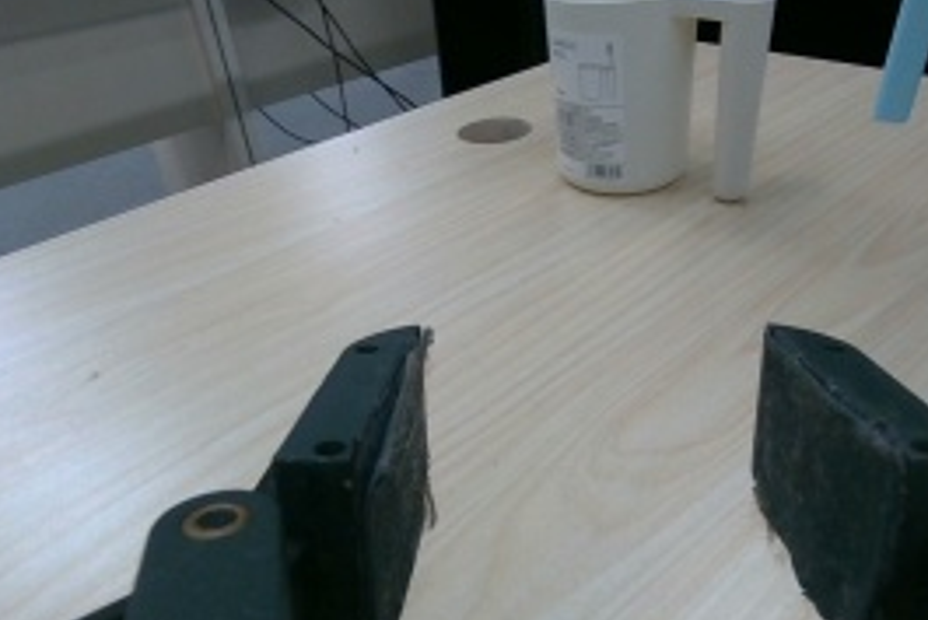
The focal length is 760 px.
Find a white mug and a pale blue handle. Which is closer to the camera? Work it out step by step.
White mug: at (621, 15), depth ≈ 34.4 cm
Pale blue handle: at (915, 19), depth ≈ 25.2 cm
Compare the depths: 25.2 < 34.4
Closer to the camera: pale blue handle
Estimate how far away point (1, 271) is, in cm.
37.5
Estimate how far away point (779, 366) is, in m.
0.10
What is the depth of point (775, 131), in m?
0.46
